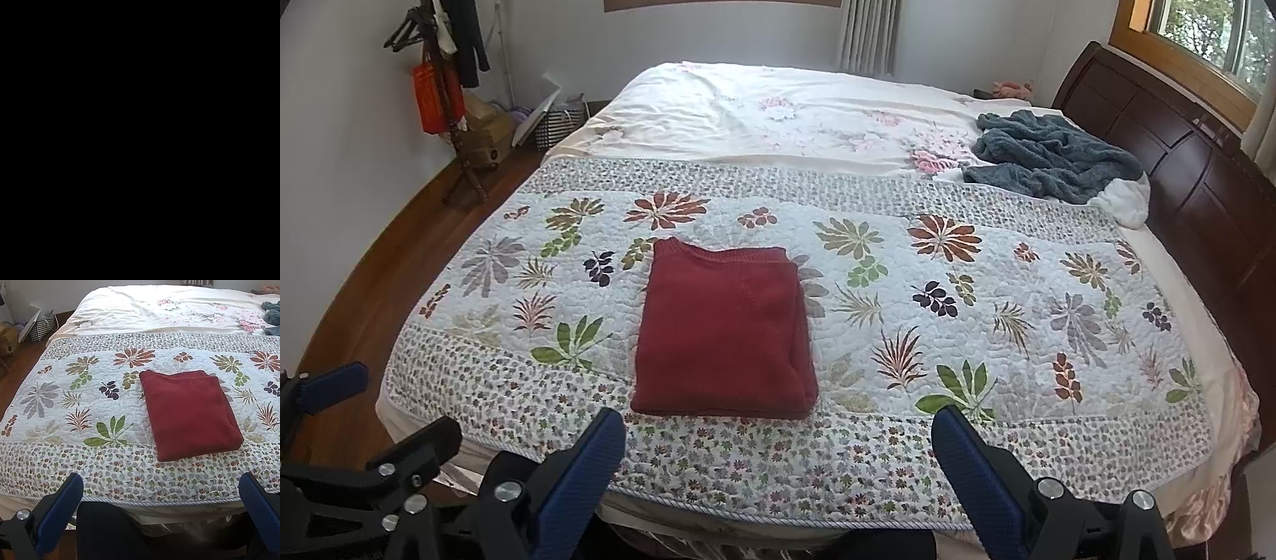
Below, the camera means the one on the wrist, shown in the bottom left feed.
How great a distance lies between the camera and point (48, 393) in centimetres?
62.4

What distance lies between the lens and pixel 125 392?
58.7 centimetres

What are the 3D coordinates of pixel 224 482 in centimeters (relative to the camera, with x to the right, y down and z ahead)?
(19.5, 14.6, 39.8)

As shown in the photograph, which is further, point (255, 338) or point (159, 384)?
point (255, 338)

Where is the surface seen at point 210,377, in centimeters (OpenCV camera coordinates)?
(21.7, -13.4, 55.5)

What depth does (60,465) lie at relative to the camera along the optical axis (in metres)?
0.442

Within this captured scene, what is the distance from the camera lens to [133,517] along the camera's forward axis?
17.19 inches

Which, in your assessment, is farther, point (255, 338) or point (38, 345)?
point (38, 345)

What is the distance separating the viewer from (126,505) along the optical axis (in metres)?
0.393

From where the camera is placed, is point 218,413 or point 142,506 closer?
point 142,506

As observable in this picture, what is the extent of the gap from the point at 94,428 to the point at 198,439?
0.277m

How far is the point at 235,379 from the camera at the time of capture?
614mm

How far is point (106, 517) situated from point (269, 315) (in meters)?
1.414

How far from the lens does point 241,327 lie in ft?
2.865

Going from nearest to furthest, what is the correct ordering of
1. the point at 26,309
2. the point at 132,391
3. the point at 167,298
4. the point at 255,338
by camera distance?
1. the point at 132,391
2. the point at 255,338
3. the point at 167,298
4. the point at 26,309

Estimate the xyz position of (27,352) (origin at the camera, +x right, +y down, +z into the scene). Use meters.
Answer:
(-1.407, -0.825, 1.938)

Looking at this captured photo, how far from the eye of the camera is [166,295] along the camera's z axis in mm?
1204

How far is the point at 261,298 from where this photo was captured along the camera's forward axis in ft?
3.812

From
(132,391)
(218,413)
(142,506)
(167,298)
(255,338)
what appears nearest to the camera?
(142,506)

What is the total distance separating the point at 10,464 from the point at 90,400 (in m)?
0.319

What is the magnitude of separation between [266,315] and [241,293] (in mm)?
548

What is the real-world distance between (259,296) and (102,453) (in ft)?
6.022

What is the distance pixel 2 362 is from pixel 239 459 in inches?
91.54
